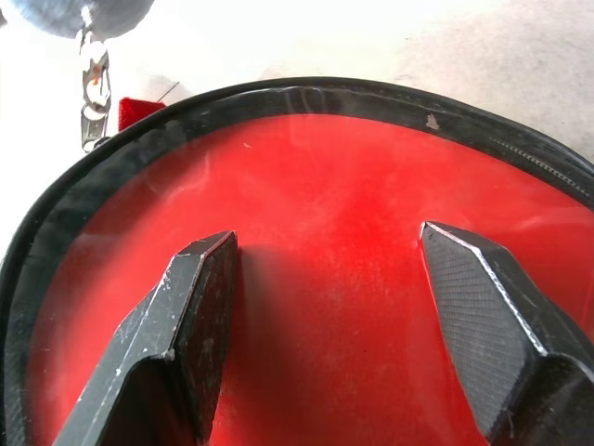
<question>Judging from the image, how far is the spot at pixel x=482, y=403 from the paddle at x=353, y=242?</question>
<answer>2.1 inches</answer>
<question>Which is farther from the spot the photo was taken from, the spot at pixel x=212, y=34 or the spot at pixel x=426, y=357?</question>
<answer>the spot at pixel x=212, y=34</answer>
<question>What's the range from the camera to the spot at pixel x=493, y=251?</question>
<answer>2.9 inches</answer>
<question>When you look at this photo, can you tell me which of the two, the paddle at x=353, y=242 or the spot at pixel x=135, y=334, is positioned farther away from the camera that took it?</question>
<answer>the paddle at x=353, y=242</answer>
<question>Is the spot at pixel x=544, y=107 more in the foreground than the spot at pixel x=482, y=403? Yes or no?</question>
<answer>no</answer>
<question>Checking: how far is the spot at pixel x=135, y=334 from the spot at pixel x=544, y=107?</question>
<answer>6.6 inches</answer>
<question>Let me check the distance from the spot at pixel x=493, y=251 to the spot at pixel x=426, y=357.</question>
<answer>1.3 inches</answer>
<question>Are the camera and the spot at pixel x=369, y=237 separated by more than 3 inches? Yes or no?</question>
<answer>yes</answer>
